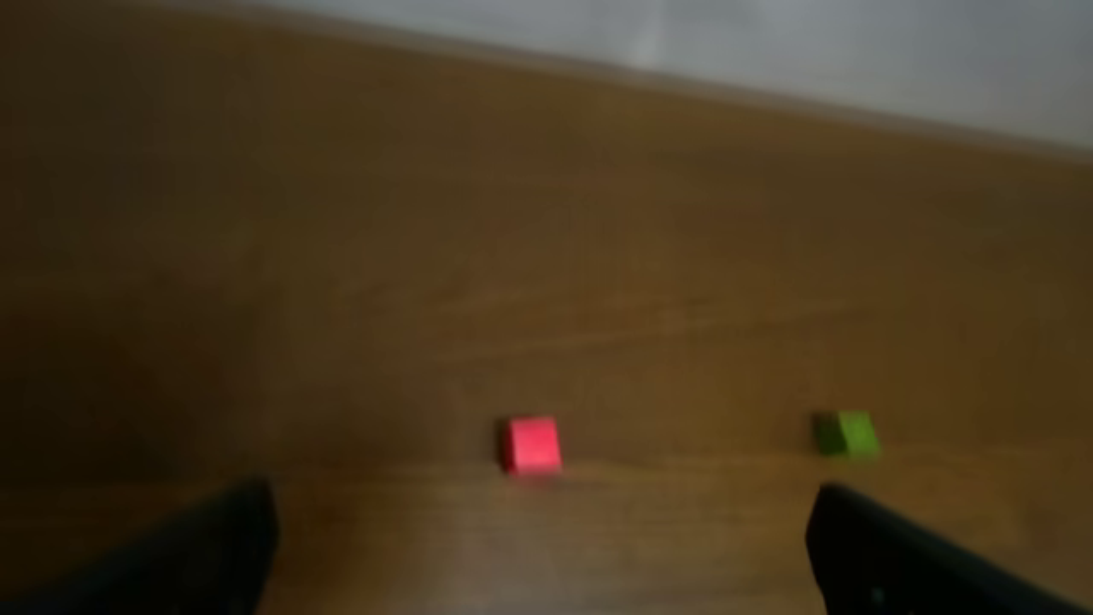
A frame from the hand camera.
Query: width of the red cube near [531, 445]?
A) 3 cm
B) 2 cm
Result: A) 3 cm
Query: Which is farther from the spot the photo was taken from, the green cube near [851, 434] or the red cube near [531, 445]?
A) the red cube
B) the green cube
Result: B) the green cube
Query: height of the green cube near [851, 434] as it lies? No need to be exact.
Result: 3 cm
